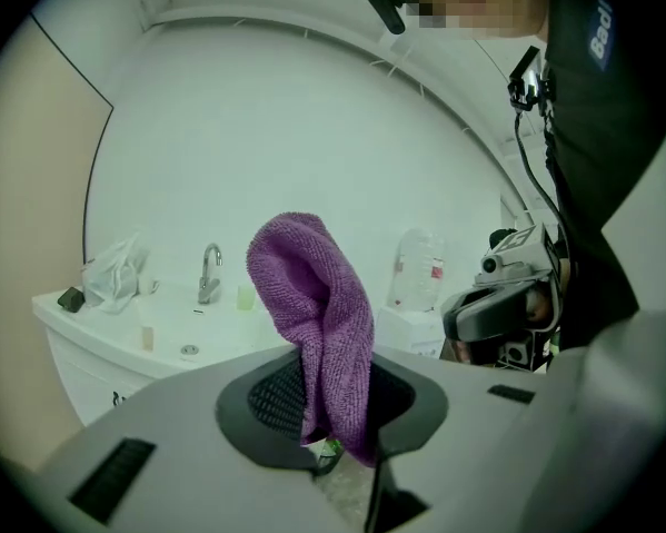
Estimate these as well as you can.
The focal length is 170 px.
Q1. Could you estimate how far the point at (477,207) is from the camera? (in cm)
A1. Approximately 141.3 centimeters.

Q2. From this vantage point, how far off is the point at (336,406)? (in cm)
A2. Approximately 8.0 centimeters.

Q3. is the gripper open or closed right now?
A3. closed around something

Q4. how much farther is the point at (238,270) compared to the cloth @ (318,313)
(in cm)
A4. Approximately 62.9 centimeters.

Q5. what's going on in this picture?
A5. a gripper is holding up a purple cloth in a white-walled room with a sink, a plastic bag and a big clear bottle in the background.

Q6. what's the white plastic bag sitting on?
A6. it's on the white counter, to the left of the faucet.

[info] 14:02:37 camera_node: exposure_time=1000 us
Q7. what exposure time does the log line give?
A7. the log gives an exposure time of 1000 us.

